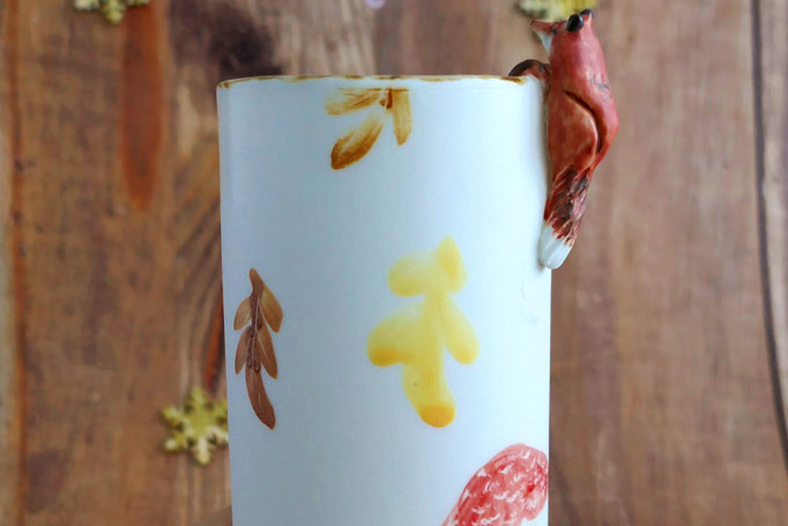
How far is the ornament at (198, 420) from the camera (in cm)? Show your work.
Edges: (198, 385), (198, 465)
Real size ≈ 2.7 cm
Apparent size = 465 - 385 = 80 px
Focal length ≈ 1140 px
Depth = focal length × real size / apparent size = 1140 × 2.7 / 80 = 38.5 cm
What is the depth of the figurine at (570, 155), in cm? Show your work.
Edges: (534, 20), (571, 250)
Real size ≈ 4.6 cm
Apparent size = √((571 - 534)² + (250 - 20)²) = 233 px
Depth = focal length × real size / apparent size = 1140 × 4.6 / 233 = 22.5 cm
